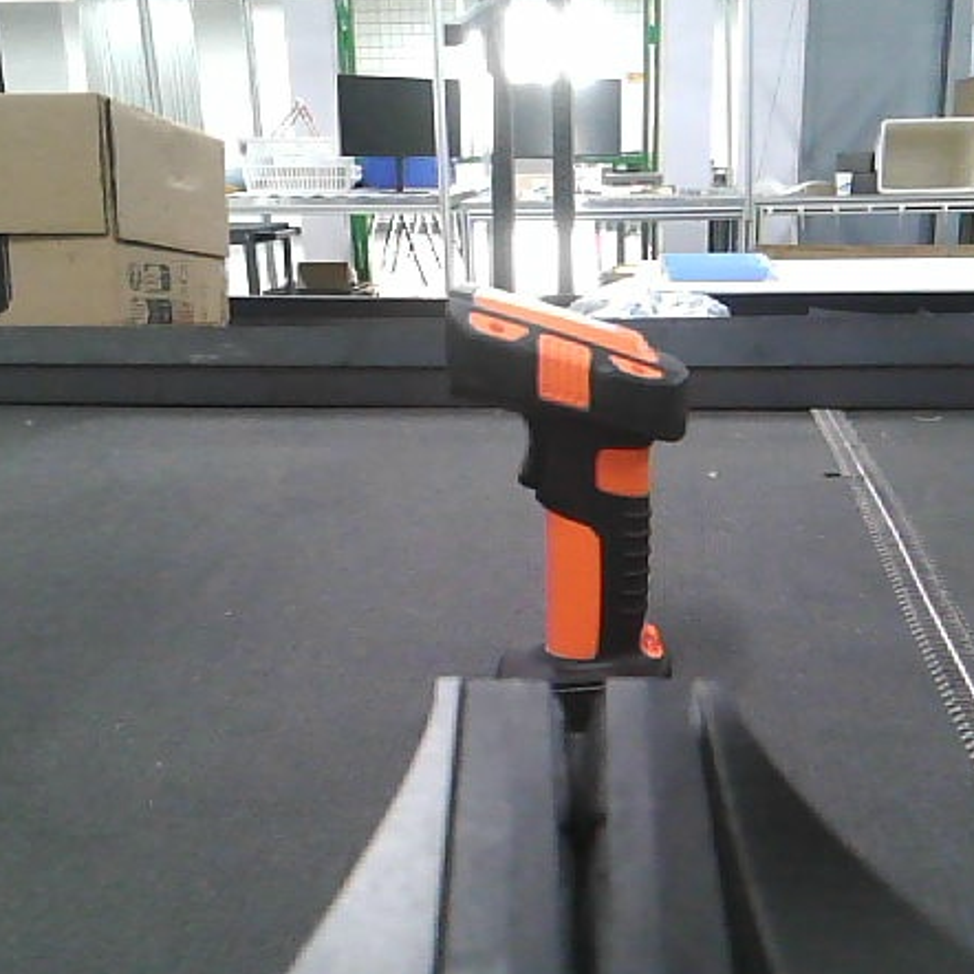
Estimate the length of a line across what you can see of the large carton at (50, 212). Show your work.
True span: about 21.3 cm
Edge pixels: (50, 95), (50, 322)
Apparent span = 322 - 95 = 227 px
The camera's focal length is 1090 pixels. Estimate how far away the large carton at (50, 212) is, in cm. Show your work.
Depth = focal length * true span / apparent span = 1090 * 21.3 / 227 = 102.3 cm
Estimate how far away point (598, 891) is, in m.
0.09
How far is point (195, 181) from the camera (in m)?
1.23
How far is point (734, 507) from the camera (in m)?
0.74
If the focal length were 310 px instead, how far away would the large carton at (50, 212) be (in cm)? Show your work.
Depth = focal length * true span / apparent span = 310 * 21.3 / 227 = 29.1 cm
